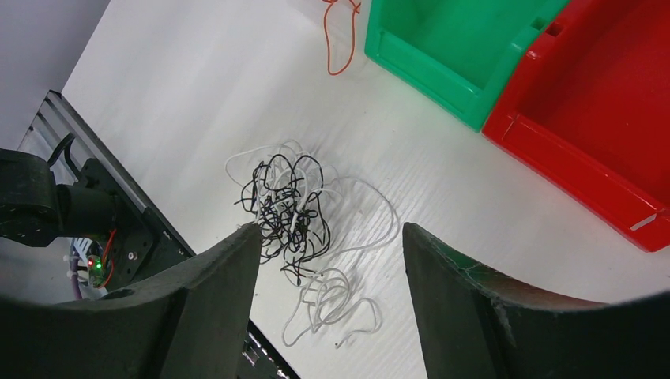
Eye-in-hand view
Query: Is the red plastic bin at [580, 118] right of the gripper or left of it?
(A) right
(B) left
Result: (A) right
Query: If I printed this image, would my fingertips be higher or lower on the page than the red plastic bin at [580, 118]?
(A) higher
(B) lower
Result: (B) lower
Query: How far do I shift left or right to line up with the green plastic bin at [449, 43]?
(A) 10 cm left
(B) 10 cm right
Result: (B) 10 cm right
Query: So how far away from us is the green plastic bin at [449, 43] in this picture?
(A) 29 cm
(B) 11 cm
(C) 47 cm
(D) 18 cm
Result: (A) 29 cm
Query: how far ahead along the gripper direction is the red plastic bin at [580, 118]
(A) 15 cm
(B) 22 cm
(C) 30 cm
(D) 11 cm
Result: (D) 11 cm
